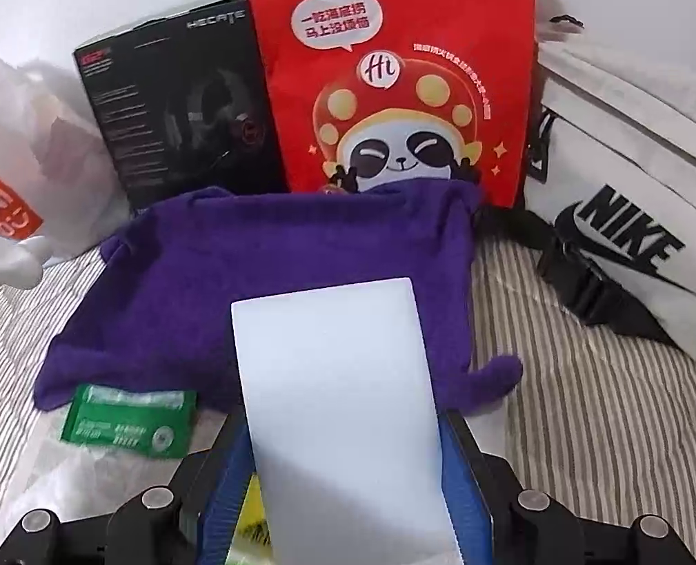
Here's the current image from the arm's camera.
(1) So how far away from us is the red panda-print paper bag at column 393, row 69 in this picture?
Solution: Around 322 millimeters.
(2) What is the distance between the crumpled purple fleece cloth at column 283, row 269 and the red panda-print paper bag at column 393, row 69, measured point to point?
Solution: It's about 201 millimeters.
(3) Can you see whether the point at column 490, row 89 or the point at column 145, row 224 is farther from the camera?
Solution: The point at column 145, row 224.
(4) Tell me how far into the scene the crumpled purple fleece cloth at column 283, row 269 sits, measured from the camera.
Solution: It's 381 millimeters away.
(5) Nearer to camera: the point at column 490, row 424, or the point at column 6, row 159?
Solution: The point at column 490, row 424, I think.
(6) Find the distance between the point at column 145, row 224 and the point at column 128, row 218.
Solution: I get 89 millimeters.
